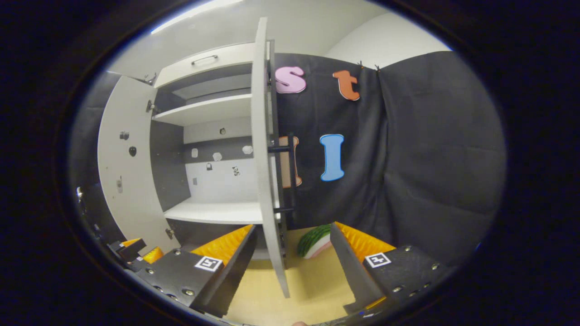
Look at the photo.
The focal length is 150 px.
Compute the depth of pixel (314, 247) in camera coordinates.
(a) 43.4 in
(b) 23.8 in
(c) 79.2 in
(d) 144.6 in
b
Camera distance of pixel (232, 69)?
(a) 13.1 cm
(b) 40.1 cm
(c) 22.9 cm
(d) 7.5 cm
b
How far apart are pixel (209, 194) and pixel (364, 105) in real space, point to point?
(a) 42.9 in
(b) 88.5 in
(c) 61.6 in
a
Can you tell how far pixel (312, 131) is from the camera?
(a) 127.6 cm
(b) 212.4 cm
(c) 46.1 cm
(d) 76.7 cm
d
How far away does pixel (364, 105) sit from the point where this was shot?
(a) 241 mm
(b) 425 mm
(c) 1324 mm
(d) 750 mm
d
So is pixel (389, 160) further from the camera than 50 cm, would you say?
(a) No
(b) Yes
b
